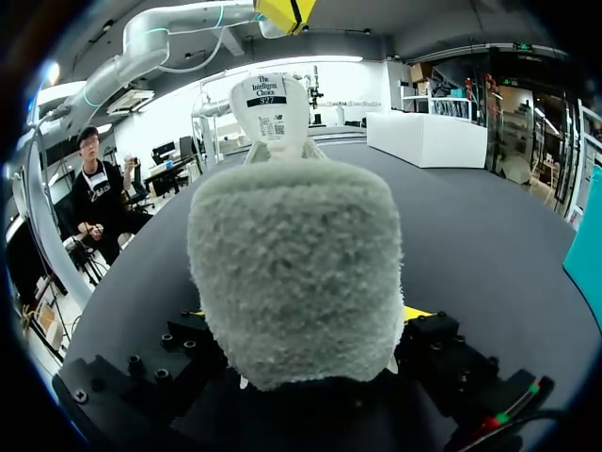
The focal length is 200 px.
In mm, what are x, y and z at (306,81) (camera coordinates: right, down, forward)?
(-69, -1261, 1311)

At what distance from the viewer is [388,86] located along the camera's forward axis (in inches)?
140.00

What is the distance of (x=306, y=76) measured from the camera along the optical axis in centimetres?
126.1

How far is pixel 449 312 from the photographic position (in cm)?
11.8

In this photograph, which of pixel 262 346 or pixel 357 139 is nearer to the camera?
pixel 262 346

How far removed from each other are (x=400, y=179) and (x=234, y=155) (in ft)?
3.437

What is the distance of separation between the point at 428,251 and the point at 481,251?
7.2cm

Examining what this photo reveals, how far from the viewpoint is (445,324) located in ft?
0.203

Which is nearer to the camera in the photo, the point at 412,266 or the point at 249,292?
the point at 249,292

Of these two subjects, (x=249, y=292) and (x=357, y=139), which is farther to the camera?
(x=357, y=139)

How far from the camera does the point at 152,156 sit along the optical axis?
3066 millimetres

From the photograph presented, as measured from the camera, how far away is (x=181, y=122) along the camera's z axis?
352.7 cm

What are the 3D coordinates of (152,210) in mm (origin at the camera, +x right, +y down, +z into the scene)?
(-3090, -408, 2839)

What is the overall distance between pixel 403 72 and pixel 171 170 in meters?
5.375

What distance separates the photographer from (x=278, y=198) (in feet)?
0.149

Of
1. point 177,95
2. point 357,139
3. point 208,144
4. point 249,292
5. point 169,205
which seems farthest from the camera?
point 177,95

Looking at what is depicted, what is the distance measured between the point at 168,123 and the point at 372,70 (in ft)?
17.013

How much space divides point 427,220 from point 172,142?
5.596 meters

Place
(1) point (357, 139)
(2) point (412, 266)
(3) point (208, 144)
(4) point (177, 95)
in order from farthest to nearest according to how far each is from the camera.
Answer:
1. (4) point (177, 95)
2. (3) point (208, 144)
3. (1) point (357, 139)
4. (2) point (412, 266)

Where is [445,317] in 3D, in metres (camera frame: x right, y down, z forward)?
(0.058, 0.038, 0.067)

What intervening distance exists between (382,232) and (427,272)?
0.142 meters

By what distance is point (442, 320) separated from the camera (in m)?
0.065

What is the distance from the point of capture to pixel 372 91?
142.70 inches
